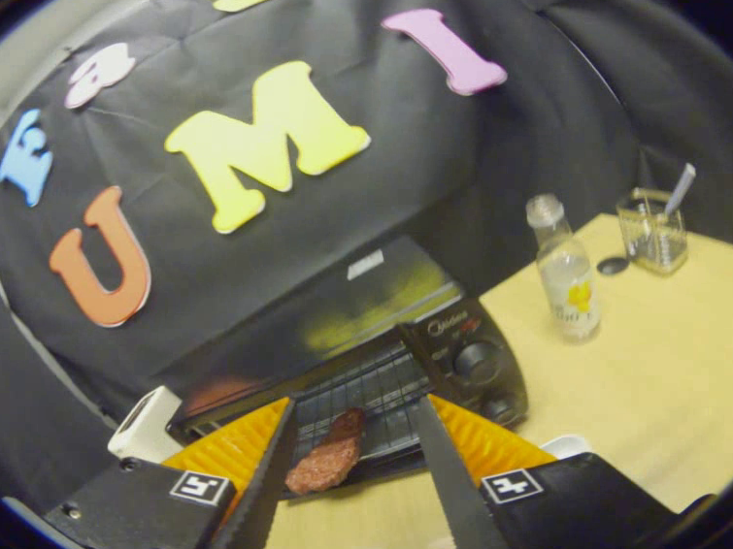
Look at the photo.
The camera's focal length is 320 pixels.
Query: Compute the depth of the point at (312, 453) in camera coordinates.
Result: 0.320m
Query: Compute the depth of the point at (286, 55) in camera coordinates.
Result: 0.483m
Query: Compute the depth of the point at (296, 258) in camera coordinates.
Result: 0.597m
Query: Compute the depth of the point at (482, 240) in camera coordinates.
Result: 0.615m
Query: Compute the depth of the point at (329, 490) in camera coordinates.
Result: 0.305m
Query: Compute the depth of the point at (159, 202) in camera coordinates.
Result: 0.535m
